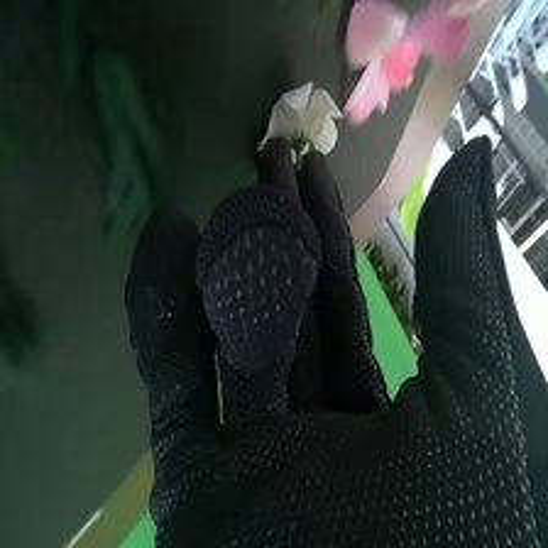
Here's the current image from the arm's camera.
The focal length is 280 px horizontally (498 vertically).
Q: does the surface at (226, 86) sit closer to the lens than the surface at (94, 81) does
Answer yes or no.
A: no
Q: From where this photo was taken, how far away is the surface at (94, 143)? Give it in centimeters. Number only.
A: 9.2
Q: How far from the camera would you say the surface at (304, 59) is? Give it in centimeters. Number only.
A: 14.3
